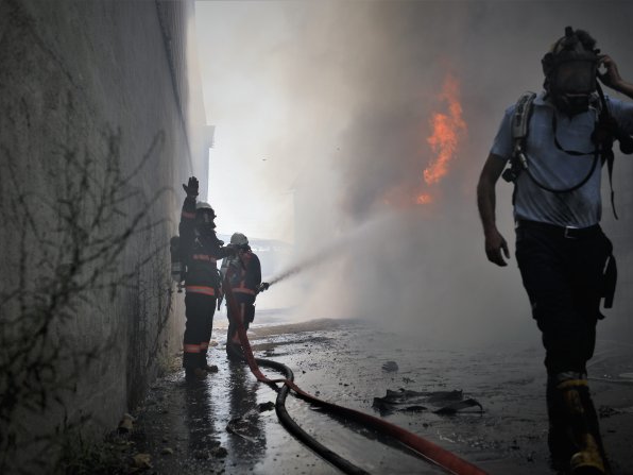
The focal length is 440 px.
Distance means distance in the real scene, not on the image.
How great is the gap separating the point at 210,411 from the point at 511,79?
1339 cm

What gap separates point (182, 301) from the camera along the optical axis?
9216mm

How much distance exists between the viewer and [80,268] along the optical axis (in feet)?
7.69

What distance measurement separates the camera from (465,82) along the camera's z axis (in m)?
15.3

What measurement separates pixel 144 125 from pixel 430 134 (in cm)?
1454

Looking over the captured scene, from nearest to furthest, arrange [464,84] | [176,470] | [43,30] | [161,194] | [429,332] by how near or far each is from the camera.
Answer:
[43,30], [176,470], [161,194], [429,332], [464,84]

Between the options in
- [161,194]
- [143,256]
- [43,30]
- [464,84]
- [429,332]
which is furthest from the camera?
[464,84]

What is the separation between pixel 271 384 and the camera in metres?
4.33

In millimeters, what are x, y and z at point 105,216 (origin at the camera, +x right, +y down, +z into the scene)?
(-1306, -132, 2802)

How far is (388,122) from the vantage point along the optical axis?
19684 mm

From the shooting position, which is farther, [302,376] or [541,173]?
[302,376]

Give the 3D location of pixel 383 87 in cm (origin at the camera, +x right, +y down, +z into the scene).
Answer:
(293, -650, 1918)

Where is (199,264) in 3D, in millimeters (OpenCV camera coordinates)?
(-1431, 325, 5478)

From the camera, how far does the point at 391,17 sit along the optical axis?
1777cm

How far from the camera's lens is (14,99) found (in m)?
1.70

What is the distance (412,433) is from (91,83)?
2.79m

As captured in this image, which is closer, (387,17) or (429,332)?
(429,332)

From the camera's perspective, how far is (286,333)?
11.1 metres

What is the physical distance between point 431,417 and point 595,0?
457 inches

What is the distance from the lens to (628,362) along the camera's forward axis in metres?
5.25

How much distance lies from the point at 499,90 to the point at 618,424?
1315cm

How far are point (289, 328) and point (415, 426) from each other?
9450 mm

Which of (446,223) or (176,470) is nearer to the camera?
(176,470)
